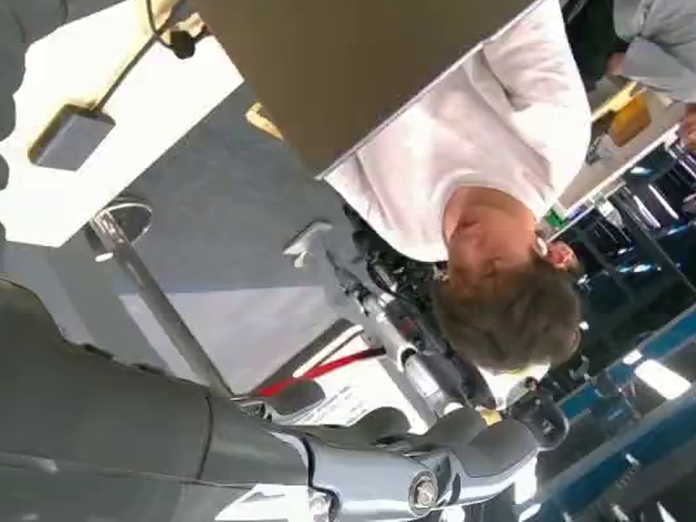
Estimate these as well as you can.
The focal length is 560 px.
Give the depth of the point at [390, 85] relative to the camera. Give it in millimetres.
approx. 338 mm
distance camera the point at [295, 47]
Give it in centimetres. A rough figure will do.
approx. 37 cm
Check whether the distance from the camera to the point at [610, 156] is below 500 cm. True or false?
true
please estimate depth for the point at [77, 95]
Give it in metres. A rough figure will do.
approx. 0.52 m
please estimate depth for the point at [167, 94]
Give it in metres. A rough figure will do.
approx. 0.59 m
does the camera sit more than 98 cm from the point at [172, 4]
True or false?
false
